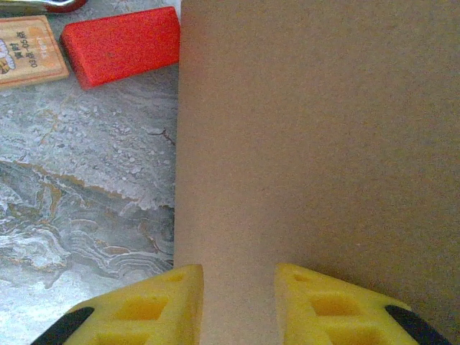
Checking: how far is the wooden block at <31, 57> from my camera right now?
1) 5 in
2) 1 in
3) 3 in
1

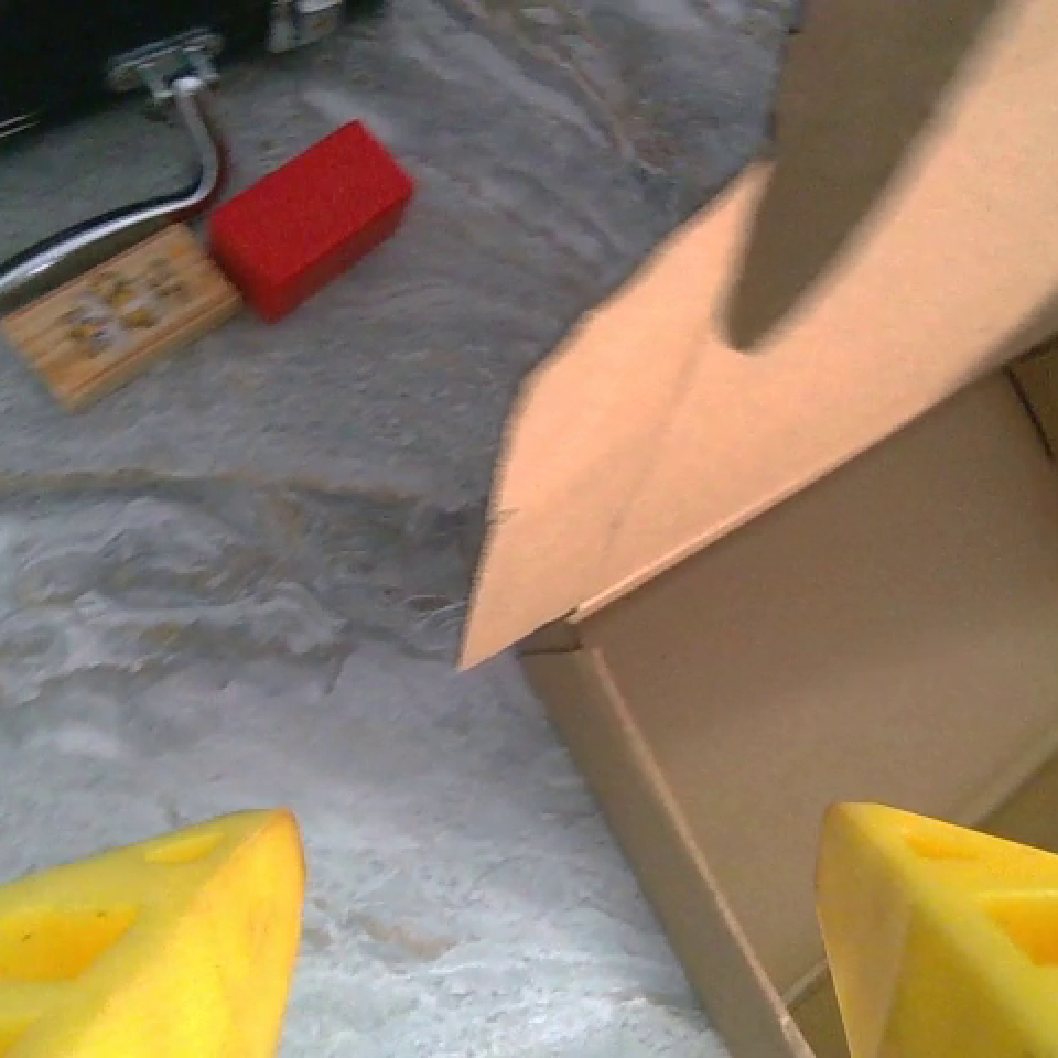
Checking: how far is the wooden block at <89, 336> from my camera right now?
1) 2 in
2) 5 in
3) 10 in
3

